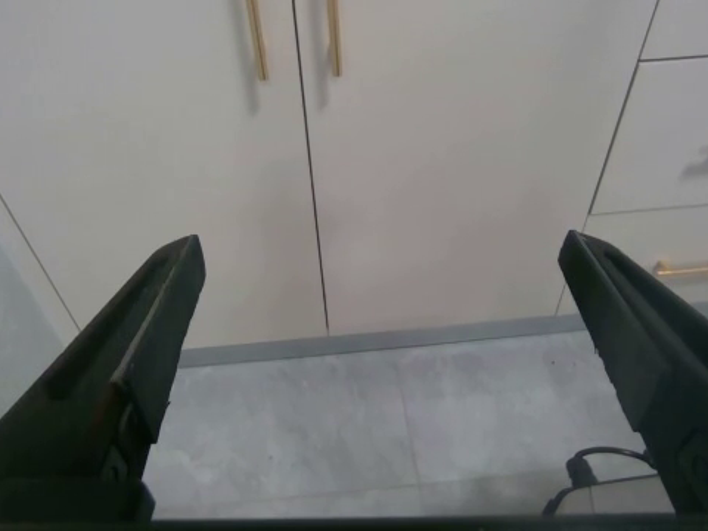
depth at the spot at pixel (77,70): 20 inches
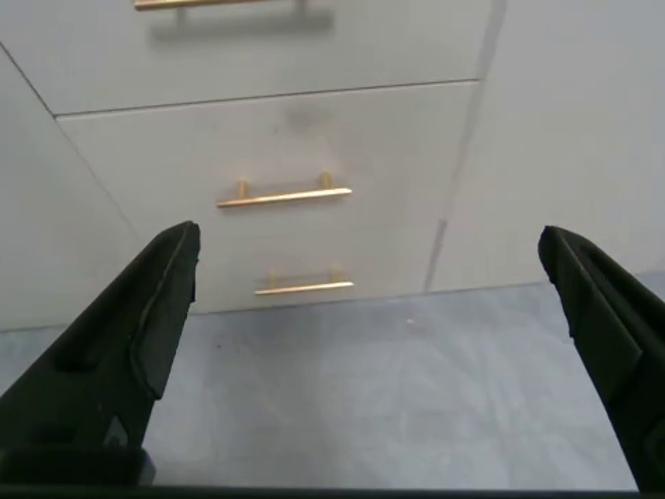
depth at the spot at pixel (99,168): 19 inches
